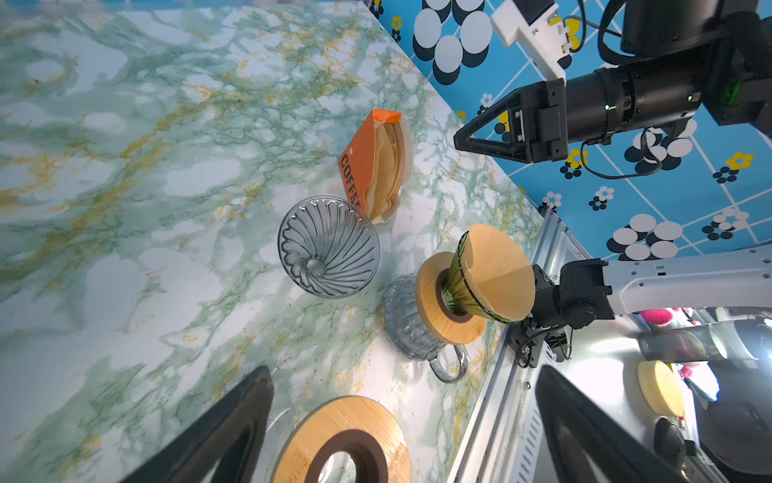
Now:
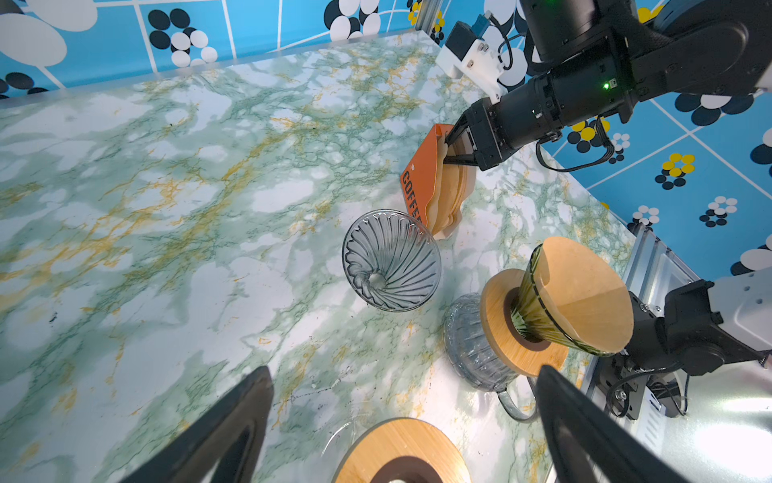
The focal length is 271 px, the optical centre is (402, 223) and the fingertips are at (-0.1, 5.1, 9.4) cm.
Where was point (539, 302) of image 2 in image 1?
[464, 282]
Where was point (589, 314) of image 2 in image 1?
[503, 289]
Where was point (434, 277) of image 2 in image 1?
[373, 262]
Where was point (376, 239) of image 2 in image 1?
[314, 225]
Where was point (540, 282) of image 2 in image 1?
[465, 266]
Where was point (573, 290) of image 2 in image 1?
[492, 269]
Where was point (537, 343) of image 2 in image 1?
[462, 316]
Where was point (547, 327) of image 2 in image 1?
[470, 303]
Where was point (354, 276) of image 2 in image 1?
[291, 265]
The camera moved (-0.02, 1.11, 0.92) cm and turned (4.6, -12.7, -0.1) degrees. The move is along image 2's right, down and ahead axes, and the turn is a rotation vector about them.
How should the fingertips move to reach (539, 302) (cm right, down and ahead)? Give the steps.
In image 1: (464, 282)
Lens distortion: small
Without the rotation = (464, 282) rotated by (-4.6, 12.7, 0.1) degrees = (534, 311)
Parallax in y = 311 - 302 = 9 px, too small to triangulate
Depth ≈ 21.6 cm
Right of the camera ≈ 10.9 cm
Down from the camera ≈ 5.9 cm
Offset = (right, down, depth) - fingertips = (10.9, 5.9, 21.6) - (-0.1, 5.1, 9.4) = (11.0, 0.8, 12.2) cm
Would the fingertips close on that exact spot? no
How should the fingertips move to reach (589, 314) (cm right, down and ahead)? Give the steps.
In image 1: (503, 289)
Lens distortion: small
Without the rotation = (503, 289) rotated by (-4.6, 12.7, 0.1) degrees = (583, 322)
Parallax in y = 322 - 314 = 8 px, too small to triangulate
Depth ≈ 24.9 cm
Right of the camera ≈ 17.2 cm
Down from the camera ≈ 7.8 cm
Offset = (right, down, depth) - fingertips = (17.2, 7.8, 24.9) - (-0.1, 5.1, 9.4) = (17.3, 2.7, 15.5) cm
Would the fingertips close on that exact spot? no
